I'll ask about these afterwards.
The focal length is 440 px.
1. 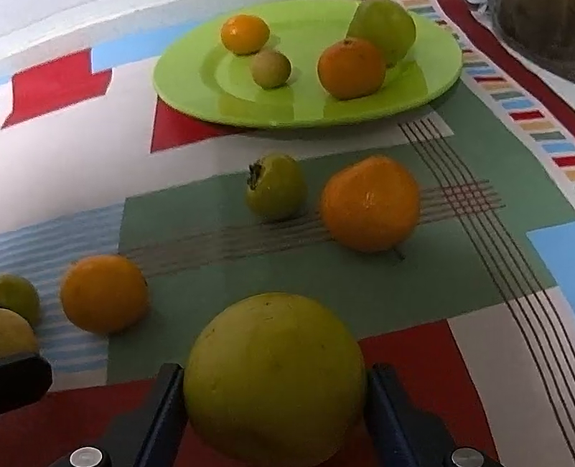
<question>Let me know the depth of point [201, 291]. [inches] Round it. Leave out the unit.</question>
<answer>7</answer>
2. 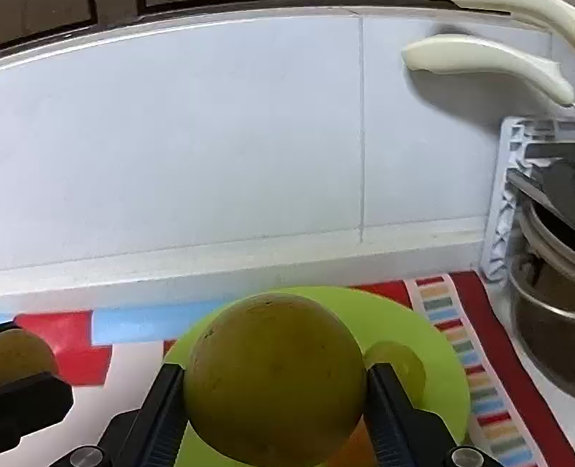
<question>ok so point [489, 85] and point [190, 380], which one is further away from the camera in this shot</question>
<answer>point [489, 85]</answer>
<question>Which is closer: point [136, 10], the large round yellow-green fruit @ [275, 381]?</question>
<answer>large round yellow-green fruit @ [275, 381]</answer>
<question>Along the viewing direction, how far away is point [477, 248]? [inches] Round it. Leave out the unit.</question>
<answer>16</answer>
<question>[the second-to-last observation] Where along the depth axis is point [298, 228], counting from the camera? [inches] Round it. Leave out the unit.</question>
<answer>8</answer>
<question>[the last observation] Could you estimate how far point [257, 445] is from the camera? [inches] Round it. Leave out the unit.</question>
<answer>4</answer>
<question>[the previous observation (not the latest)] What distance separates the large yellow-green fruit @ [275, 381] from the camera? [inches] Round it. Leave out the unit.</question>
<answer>4</answer>
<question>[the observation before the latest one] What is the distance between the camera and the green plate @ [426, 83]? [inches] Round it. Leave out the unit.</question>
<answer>10</answer>
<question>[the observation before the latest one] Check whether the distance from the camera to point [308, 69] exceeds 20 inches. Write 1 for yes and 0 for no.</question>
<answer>0</answer>
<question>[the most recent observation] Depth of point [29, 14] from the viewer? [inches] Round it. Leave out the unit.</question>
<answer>13</answer>
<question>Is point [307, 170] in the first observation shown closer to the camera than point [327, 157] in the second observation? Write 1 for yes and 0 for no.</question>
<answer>1</answer>
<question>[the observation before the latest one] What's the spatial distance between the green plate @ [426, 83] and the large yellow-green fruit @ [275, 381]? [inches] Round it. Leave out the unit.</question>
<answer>9</answer>
